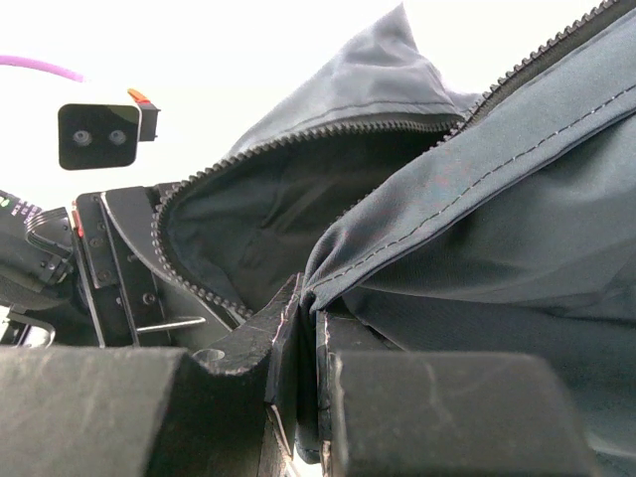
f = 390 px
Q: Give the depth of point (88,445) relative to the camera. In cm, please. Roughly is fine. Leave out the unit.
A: 3
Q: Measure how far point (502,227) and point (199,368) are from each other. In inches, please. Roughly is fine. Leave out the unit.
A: 6
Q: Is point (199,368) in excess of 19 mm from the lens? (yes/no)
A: Yes
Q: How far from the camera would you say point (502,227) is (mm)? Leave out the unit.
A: 155
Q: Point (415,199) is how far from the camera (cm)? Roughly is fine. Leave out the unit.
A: 12
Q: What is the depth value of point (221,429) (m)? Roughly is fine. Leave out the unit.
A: 0.04
